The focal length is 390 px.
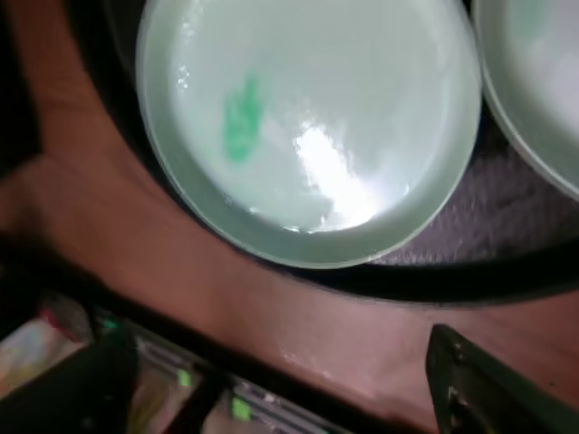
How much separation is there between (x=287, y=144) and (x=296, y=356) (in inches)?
7.30

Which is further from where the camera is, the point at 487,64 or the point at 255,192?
the point at 255,192

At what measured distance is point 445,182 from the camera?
19.1 centimetres

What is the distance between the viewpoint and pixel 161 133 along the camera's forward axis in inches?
9.60

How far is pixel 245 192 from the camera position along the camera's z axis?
0.837 ft

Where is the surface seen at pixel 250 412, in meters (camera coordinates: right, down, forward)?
(-0.037, 0.183, 0.364)

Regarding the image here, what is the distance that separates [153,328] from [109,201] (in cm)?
13.3

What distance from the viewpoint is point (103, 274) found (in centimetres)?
38.7

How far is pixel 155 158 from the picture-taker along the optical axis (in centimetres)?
26.4

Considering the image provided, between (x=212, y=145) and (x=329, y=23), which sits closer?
(x=329, y=23)

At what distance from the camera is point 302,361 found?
0.33 metres

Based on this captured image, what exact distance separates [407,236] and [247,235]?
0.10 meters

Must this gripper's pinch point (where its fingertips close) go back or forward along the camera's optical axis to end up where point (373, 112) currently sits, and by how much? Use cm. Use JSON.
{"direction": "forward", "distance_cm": 10.4}

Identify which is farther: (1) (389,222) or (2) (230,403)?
(2) (230,403)

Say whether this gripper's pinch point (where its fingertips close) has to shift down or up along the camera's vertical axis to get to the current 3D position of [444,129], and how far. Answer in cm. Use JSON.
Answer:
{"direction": "up", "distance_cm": 7.6}

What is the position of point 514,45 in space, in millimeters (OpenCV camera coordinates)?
(92, -70, 161)

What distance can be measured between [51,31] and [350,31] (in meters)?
0.22

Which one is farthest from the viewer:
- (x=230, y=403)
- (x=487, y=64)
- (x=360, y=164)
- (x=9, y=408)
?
(x=230, y=403)

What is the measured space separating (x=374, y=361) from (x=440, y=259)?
0.11 metres

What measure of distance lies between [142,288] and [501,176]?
314mm

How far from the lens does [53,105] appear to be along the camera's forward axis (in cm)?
29.9

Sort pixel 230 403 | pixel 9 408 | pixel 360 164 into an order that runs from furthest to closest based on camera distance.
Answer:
pixel 230 403
pixel 360 164
pixel 9 408

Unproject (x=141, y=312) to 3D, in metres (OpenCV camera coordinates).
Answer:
(-0.150, 0.097, 0.392)

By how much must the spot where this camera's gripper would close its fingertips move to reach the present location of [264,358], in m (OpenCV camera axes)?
(-0.018, 0.090, 0.249)

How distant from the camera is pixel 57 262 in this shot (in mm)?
412

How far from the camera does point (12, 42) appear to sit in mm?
285

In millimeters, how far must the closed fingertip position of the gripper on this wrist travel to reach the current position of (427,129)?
141
